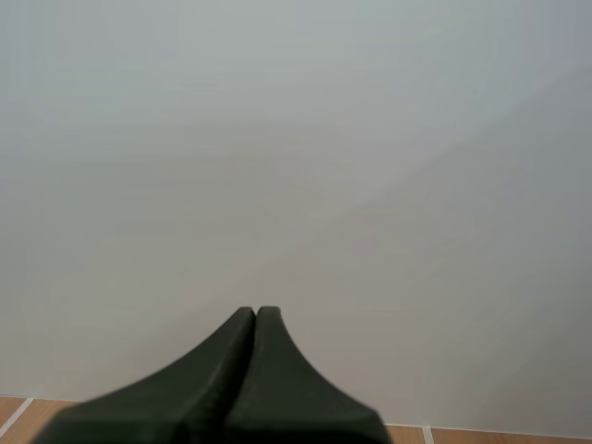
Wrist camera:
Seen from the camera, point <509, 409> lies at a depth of 19.0 inches.
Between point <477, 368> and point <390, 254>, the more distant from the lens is point <477, 368>.
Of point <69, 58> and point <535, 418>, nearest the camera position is point <69, 58>.
